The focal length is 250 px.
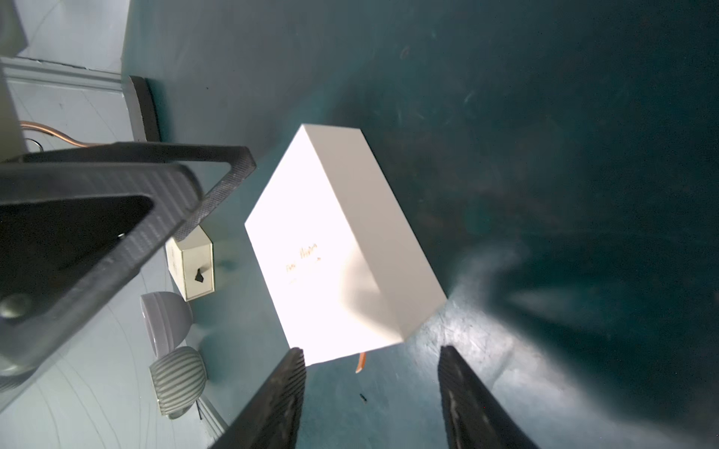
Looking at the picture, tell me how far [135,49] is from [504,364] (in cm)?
69.4

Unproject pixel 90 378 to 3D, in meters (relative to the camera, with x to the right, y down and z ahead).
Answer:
(-0.560, 0.303, 0.520)

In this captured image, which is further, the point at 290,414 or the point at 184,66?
the point at 184,66

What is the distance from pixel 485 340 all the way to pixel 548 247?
46 millimetres

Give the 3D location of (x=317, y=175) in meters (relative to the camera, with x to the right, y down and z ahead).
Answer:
(-0.019, -0.019, 0.110)

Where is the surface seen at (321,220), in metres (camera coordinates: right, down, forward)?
(-0.018, 0.000, 0.112)

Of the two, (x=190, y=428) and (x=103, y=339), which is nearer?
(x=103, y=339)

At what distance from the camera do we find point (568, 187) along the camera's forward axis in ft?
0.272

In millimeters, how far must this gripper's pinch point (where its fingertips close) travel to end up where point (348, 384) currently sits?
105

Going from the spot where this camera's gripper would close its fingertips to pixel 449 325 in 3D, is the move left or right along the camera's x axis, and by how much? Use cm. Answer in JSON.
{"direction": "right", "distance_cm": 4.1}

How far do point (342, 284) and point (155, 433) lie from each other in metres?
0.776

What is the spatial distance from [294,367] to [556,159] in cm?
11.1

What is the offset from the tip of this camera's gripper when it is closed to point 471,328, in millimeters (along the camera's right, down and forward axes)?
(48, -6, 17)

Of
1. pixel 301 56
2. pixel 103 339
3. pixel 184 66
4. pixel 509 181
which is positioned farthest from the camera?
pixel 103 339

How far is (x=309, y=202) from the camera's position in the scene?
116mm

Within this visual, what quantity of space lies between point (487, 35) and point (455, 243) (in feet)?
0.247

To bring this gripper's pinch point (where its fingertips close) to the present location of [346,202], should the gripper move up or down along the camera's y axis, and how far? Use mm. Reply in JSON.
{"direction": "up", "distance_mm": 58}

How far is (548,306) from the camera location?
9.1 centimetres

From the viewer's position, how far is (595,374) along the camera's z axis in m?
0.085

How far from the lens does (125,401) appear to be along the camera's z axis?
0.547 metres

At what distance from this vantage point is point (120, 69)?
580mm

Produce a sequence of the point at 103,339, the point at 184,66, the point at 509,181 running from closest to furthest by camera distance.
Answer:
the point at 509,181 → the point at 184,66 → the point at 103,339

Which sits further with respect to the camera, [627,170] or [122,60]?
[122,60]

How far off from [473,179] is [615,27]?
54 millimetres

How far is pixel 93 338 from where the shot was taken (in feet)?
1.738

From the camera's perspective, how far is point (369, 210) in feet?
0.371

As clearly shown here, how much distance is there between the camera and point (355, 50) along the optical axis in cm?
13.2
